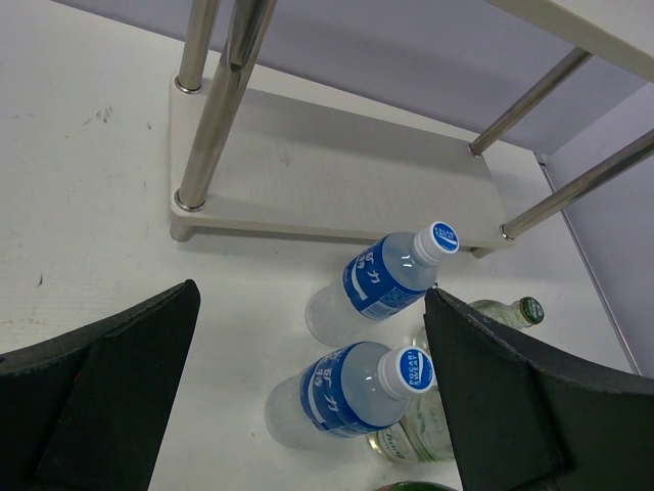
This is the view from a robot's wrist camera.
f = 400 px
Input: Which would the camera see as farther away: the spot at (120, 81) or the spot at (468, 466)?
Output: It would be the spot at (120, 81).
Input: Could you check if the spot at (222, 32) is closer to the camera than 300 mm?
Output: Nope.
Input: The spot at (415, 191) and the spot at (286, 308): which one is nearer to the camera?
Output: The spot at (286, 308) is closer to the camera.
Input: For this image, determine the depth of the spot at (15, 88).
Output: It's 434 mm away.
